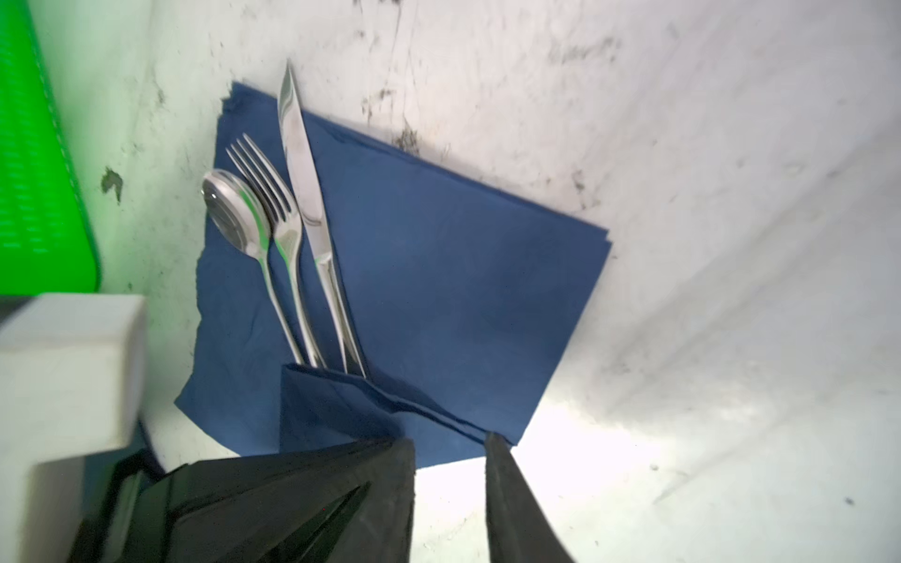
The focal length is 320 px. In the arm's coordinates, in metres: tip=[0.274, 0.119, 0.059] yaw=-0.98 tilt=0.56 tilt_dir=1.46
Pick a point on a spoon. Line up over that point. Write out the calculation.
Spoon: at (233, 214)
Where the gripper would land: (483, 393)
Offset right in the image ≈ -0.130 m
Offset up in the image ≈ 0.072 m
Image right, in the arm's axes = (cos(yaw), sin(yaw)) = (cos(-0.98), sin(-0.98)) = (0.557, -0.830)
Image up, in the arm's axes = (-sin(yaw), cos(yaw)) = (0.830, 0.557)
Move = offset right × image right + offset up × image up = -0.130 × (0.557, -0.830) + 0.072 × (0.830, 0.557) = (-0.013, 0.148) m
Target = tip + move = (0.274, 0.119) + (-0.013, 0.148) = (0.261, 0.267) m
Distance to move = √((-0.013)² + 0.148²) = 0.149 m
Lined up before the move (within 0.02 m)? 0.149 ≥ 0.02, so no
